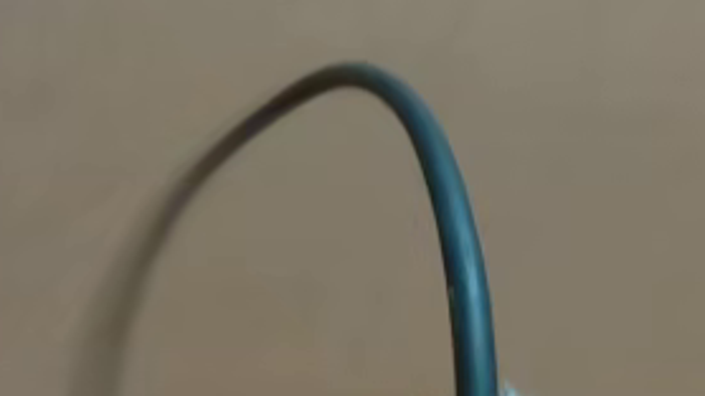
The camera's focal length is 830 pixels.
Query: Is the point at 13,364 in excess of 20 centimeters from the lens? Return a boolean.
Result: true
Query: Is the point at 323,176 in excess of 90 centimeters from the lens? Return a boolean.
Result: false
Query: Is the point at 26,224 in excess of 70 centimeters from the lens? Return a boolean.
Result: false
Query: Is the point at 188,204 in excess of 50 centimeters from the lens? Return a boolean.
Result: false
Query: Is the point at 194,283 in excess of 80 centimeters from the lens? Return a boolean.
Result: false
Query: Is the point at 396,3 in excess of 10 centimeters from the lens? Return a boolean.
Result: true
